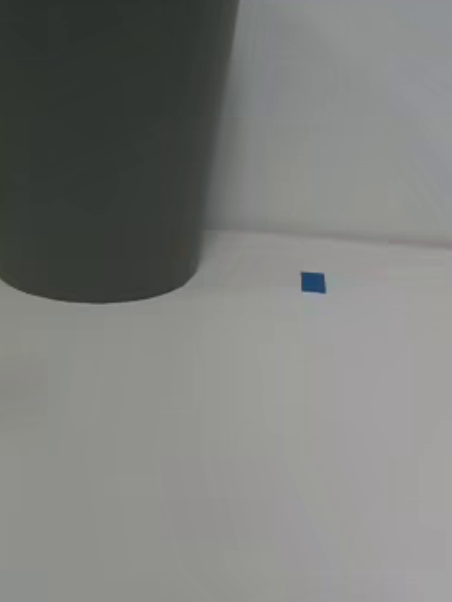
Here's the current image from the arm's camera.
Operator: Which of the two, the surface at 417,222 or the surface at 117,399, is further from the camera? Reply in plain English.
Robot: In terms of distance to the camera, between the surface at 417,222 and the surface at 117,399 the larger belongs to the surface at 417,222.
Operator: Depth estimate for the surface at 234,100, please. (Unit: mm) Reply in plain English.
Robot: The depth of the surface at 234,100 is 591 millimetres.
Operator: What distance is the surface at 385,227 from the camera at? (Unit: mm) Reply in plain English.
Robot: The z-distance from the camera to the surface at 385,227 is 644 millimetres.
Operator: Has the surface at 77,177 got more than 980 millimetres of space between it and the camera? Yes or no?
Robot: No.
Operator: Could you estimate how far the surface at 34,80 is from the camera? (Unit: mm) Reply in plain English.
Robot: The range from the camera to the surface at 34,80 is 404 millimetres.
Operator: If you stretched a string from the surface at 234,100 straight to the surface at 77,177, how long would it be? (Unit: mm) Reply in plain English.
Robot: The vector from the surface at 234,100 to the surface at 77,177 has a length of 205 millimetres.
Operator: how far is it the surface at 385,227 to the surface at 117,399
(Unit: mm) Reply in plain English.
Robot: The surface at 385,227 and the surface at 117,399 are 355 millimetres apart.
Operator: How far off is the surface at 34,80 from the surface at 426,397? (Unit: mm) Reply in plain English.
Robot: From the surface at 426,397 to the surface at 34,80 it is 291 millimetres.
